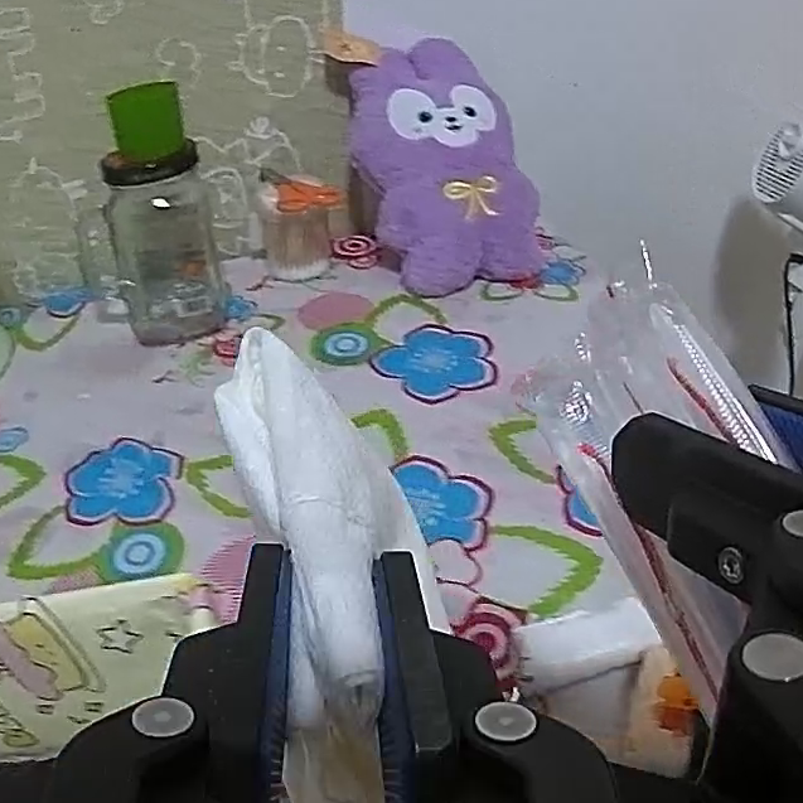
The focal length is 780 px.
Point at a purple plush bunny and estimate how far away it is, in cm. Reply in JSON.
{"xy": [445, 175], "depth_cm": 57.2}
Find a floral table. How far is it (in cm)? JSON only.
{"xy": [114, 484], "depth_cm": 43.7}
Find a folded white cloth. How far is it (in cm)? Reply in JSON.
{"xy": [315, 484], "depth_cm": 12.7}
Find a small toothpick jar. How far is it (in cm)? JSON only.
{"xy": [296, 232], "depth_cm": 61.3}
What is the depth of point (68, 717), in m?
0.254
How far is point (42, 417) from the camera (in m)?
0.504
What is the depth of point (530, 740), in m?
0.072
